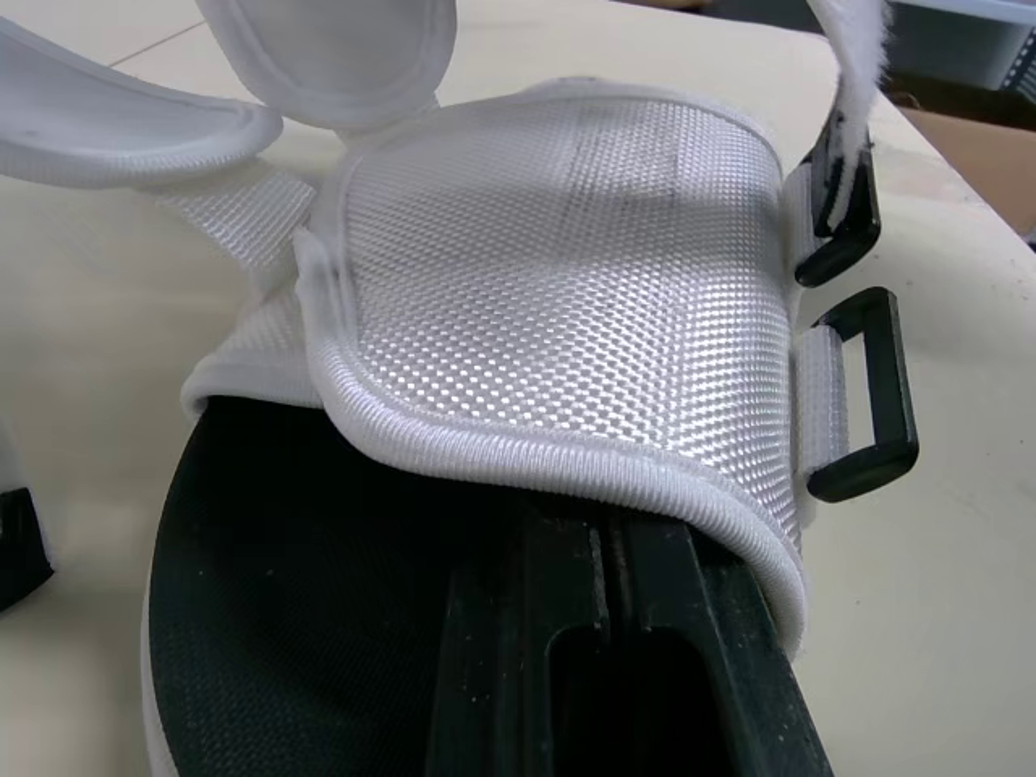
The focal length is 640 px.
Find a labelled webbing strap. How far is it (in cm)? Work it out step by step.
Pixel: (250, 206)
Opposite edges: (212, 238), (274, 168)
Size in the image = √((274 − 212)² + (238 − 168)²) = 94 px
True size ≈ 1.7 cm
Depth = focal length × true size ÷ size in the image = 640 × 1.7 ÷ 94 = 11.6 cm
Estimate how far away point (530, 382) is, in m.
0.074
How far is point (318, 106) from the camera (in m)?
0.130
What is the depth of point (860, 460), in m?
0.086
